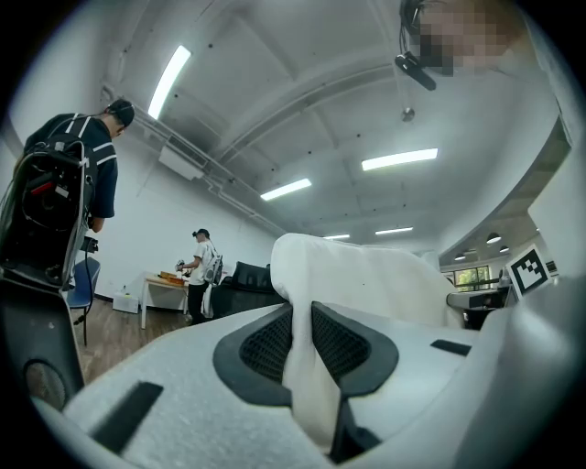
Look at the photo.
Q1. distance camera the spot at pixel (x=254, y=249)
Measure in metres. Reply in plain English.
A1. The spot at pixel (x=254, y=249) lies at roughly 4.03 m from the camera.

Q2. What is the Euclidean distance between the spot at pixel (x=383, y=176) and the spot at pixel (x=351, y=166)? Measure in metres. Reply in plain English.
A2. The spot at pixel (x=383, y=176) and the spot at pixel (x=351, y=166) sit about 0.91 m from each other.

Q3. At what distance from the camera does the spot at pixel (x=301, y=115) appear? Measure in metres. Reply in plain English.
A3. The camera's distance to the spot at pixel (x=301, y=115) comes out to 1.91 m.

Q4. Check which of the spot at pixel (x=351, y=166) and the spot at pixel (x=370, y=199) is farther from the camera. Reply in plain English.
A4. Depth comparison of the spot at pixel (x=351, y=166) and the spot at pixel (x=370, y=199): the farther is the spot at pixel (x=370, y=199).

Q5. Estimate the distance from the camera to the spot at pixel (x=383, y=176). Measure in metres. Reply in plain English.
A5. From the lens, the spot at pixel (x=383, y=176) is about 2.98 m away.

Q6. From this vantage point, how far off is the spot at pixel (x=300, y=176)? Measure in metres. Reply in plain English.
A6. The camera depth at the spot at pixel (x=300, y=176) is 3.39 m.

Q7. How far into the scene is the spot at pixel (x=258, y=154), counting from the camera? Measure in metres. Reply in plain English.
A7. The spot at pixel (x=258, y=154) appears at a camera distance of 2.76 m.

